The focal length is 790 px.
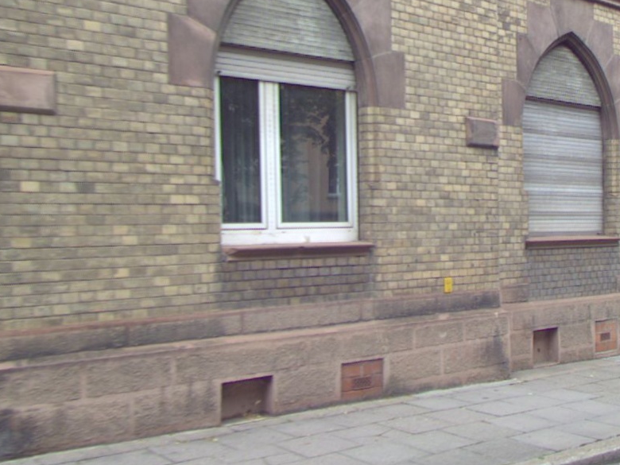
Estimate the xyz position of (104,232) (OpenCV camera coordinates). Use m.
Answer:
(-1.53, 0.00, 6.11)

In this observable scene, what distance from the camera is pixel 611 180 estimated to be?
10.3 metres

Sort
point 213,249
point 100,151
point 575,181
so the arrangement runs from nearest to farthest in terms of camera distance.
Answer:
1. point 100,151
2. point 213,249
3. point 575,181

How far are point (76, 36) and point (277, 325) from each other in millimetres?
2755

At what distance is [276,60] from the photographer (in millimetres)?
7182

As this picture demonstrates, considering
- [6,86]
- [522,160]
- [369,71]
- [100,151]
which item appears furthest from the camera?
[522,160]

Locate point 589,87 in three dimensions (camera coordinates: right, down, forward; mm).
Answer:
(3706, -1849, 10147)

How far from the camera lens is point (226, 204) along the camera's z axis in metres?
7.44

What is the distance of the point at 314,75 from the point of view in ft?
24.2

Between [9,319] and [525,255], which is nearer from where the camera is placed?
[9,319]

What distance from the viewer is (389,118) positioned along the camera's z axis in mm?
7683

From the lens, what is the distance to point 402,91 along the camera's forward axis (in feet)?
25.5

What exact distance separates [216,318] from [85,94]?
197 cm

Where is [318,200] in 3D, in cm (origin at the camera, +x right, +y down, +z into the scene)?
(10, -31, 797)

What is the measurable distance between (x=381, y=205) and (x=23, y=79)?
336cm

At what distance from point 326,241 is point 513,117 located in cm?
314

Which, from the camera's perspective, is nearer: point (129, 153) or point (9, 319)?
point (9, 319)

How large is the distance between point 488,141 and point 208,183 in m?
3.36

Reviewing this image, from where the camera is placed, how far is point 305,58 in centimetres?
737

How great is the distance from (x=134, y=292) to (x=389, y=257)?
8.47ft

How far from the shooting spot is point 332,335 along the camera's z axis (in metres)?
7.16

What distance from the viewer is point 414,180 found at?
7841mm

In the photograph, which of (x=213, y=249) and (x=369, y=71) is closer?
(x=213, y=249)
